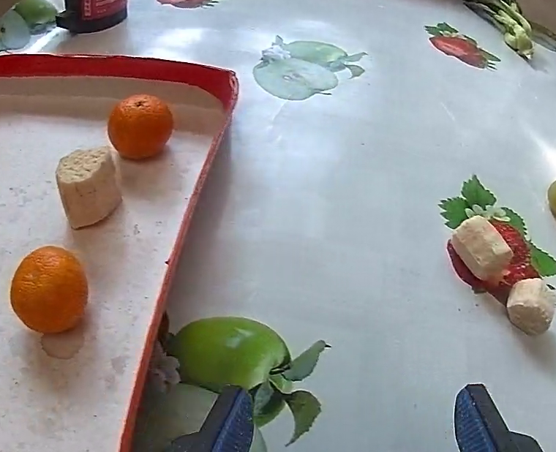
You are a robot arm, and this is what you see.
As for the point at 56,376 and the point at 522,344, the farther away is the point at 522,344.
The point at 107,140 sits 25.3 centimeters from the camera.
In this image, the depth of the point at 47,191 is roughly 22.5 centimeters.
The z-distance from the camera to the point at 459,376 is 18.1 centimeters.
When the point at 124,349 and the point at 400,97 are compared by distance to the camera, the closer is the point at 124,349.
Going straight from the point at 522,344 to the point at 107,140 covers 25.6 centimeters.
